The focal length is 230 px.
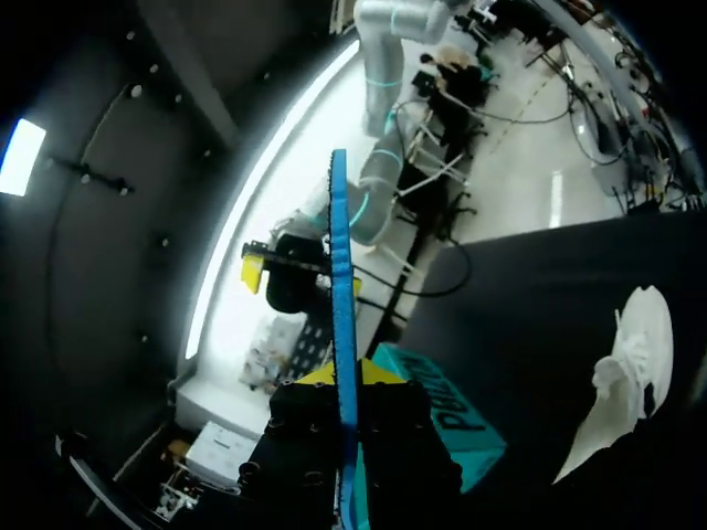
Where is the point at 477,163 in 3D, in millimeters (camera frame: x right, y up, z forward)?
(1498, 1321, 2355)

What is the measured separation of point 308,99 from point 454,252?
339.4cm

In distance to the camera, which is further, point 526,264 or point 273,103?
point 273,103

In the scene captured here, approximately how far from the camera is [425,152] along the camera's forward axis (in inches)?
105.97

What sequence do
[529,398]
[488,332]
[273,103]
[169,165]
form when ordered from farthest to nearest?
[273,103]
[169,165]
[488,332]
[529,398]

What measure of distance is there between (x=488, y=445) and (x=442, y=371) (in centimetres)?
29.4

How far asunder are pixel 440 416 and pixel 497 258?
39.6cm

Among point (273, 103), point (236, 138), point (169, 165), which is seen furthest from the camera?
point (273, 103)

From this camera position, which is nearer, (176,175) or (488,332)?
(488,332)

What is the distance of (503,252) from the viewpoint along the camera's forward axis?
1.615 feet

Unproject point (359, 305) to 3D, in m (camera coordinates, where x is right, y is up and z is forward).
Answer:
(0.057, -0.455, 3.142)

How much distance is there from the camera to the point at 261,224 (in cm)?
300.5

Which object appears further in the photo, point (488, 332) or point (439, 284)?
point (439, 284)

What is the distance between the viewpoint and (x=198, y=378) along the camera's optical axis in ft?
9.453

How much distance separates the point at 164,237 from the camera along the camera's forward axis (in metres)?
2.237

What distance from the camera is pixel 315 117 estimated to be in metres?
3.013

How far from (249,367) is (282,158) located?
310.9 cm

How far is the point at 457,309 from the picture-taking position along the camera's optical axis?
0.594 metres

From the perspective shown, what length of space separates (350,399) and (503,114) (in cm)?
338.6

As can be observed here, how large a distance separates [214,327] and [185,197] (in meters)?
1.927

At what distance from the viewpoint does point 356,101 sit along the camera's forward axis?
305.9 cm

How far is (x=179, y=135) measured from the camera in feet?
5.581

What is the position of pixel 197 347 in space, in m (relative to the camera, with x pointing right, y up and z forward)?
(-2.275, -1.088, 2.674)
